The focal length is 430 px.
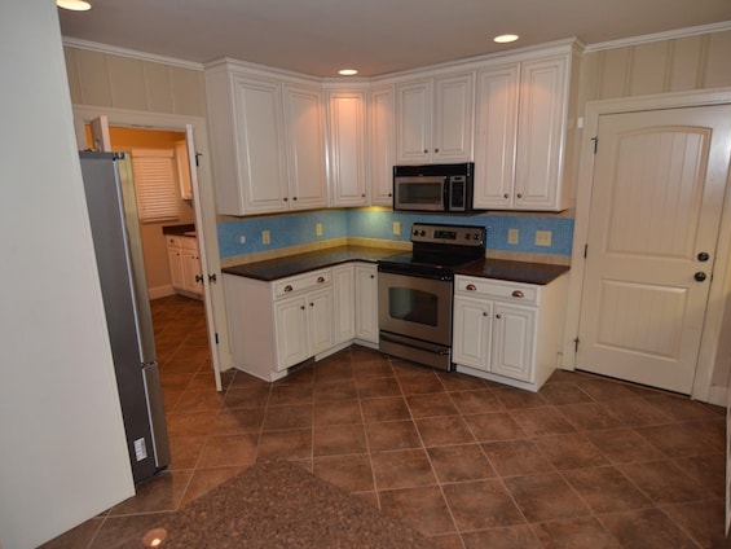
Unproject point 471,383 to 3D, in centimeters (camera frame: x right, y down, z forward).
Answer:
(85, 87, 342)

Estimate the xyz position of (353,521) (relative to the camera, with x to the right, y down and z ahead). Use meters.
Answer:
(-0.03, 0.72, 1.27)

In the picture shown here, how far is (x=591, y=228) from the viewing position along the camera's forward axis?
3294 millimetres

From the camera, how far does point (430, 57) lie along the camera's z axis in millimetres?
3272

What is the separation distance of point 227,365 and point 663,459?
3.21 m

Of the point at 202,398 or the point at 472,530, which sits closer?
the point at 472,530

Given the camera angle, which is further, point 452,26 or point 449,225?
point 449,225

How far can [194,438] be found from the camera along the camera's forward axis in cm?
280

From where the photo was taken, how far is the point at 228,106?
3260mm

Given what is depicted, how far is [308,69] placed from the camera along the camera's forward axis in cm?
354

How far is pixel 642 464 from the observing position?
242 cm

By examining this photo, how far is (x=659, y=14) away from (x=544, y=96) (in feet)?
2.52

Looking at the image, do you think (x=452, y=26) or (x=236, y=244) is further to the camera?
(x=236, y=244)

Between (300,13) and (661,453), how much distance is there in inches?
128

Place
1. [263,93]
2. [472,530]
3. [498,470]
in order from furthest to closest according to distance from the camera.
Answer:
1. [263,93]
2. [498,470]
3. [472,530]

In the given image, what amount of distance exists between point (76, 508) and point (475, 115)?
3522 millimetres

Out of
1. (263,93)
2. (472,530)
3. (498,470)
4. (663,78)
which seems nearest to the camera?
(472,530)

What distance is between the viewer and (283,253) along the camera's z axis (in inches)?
163

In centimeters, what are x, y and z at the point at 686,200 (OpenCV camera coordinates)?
(219, -51, 291)

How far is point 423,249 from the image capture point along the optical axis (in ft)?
13.6

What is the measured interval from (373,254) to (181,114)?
1.99 meters

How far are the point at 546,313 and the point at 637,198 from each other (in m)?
1.05

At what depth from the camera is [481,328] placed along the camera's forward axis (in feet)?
11.0
